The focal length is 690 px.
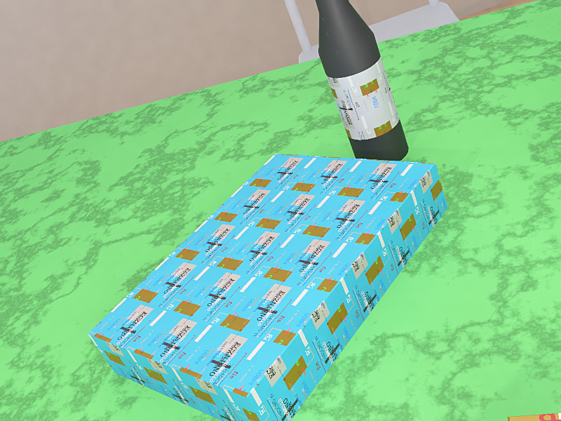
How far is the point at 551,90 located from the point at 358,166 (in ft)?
0.844

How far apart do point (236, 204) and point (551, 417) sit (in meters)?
0.490

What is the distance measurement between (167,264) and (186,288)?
55 millimetres

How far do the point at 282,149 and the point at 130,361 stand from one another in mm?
388

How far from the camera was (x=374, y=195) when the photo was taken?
0.618m

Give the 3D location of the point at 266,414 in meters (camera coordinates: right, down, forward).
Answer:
(-0.010, 0.145, 0.488)

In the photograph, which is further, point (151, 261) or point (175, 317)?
point (151, 261)

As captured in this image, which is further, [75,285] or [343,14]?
[75,285]

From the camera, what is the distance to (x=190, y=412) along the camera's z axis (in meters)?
0.555

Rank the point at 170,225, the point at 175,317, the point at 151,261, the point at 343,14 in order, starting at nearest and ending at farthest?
the point at 175,317 → the point at 343,14 → the point at 151,261 → the point at 170,225

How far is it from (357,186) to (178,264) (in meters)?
0.183

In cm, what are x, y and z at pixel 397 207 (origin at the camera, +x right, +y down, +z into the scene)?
(10.0, -0.3, 59.0)

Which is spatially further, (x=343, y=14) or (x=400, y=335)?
(x=343, y=14)

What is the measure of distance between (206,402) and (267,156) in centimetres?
41.4

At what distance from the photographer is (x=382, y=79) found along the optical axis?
0.711m

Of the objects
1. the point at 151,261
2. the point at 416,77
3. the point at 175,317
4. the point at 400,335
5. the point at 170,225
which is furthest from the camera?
the point at 416,77

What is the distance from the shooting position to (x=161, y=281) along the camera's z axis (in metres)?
0.629

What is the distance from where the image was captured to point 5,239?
96.3 centimetres

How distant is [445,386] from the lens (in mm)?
484

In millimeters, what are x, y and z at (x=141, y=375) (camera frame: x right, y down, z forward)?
(-119, 140, 585)

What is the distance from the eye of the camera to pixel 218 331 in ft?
1.772

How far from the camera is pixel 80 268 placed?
816 mm

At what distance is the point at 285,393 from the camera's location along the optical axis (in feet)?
1.643
